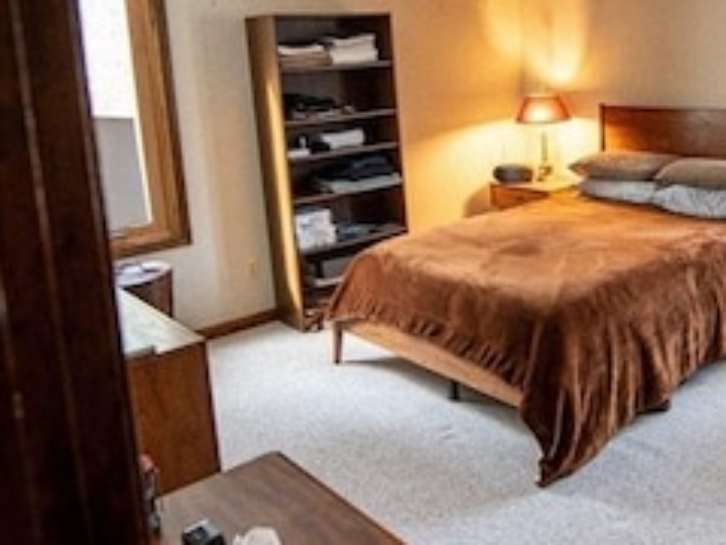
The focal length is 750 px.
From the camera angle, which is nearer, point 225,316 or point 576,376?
point 576,376

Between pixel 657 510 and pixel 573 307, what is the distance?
2.46 ft

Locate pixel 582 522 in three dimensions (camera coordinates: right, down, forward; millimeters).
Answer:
(740, 811, 2518)

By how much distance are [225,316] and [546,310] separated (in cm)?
244

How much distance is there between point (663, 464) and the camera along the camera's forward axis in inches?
107

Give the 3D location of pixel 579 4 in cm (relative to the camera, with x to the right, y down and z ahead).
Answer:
(145, -181, 473)

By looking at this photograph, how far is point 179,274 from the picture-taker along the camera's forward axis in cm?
461

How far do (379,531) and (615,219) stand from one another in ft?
9.11

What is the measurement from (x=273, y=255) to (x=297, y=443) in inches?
66.8

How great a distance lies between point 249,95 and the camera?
181 inches

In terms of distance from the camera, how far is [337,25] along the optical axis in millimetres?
4770

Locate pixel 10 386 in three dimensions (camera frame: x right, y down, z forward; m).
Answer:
(-0.24, 0.07, 0.66)

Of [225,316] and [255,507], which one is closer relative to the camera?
[255,507]

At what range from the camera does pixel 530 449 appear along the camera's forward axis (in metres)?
3.00

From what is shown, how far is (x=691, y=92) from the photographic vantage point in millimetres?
4127

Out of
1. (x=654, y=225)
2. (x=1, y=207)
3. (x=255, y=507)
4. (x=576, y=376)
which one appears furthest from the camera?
(x=654, y=225)

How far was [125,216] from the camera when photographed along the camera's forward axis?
14.8ft

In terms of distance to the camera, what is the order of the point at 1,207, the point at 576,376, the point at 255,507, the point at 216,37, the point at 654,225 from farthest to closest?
the point at 216,37, the point at 654,225, the point at 576,376, the point at 255,507, the point at 1,207

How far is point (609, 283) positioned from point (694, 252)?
1.82ft

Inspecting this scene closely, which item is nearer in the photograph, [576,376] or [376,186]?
[576,376]

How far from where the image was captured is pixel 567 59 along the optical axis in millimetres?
4946

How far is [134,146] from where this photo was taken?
4480 millimetres

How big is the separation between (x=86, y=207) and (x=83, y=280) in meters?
0.06
